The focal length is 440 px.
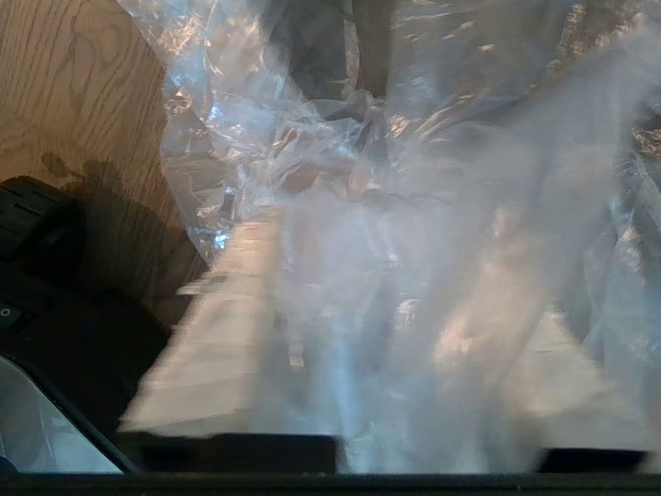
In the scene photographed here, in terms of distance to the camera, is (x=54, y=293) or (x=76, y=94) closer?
(x=54, y=293)

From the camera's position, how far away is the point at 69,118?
0.47 metres

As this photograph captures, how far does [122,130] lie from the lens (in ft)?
1.56

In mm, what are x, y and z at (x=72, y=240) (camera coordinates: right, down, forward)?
(-281, -8, 475)

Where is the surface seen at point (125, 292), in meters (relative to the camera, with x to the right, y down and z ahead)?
(-0.261, 0.056, 0.556)

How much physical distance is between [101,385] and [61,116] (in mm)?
307

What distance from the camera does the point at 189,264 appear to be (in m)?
0.54

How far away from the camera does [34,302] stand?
32.5 cm

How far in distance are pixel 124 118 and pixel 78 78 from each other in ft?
0.19

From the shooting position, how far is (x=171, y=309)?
56.3 cm

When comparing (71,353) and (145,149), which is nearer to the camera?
(71,353)

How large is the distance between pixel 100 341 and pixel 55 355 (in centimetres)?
4.6

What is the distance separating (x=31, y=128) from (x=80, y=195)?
8.6 centimetres

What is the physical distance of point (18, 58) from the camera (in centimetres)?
45.0

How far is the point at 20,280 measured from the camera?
1.098 ft

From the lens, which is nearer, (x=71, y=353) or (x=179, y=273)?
(x=71, y=353)

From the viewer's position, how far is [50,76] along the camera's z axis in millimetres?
457

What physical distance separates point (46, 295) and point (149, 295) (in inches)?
8.72

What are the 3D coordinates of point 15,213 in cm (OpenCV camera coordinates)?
(-29.6, -3.3, 40.7)

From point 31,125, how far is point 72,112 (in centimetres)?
5.3

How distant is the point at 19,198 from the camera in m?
0.42
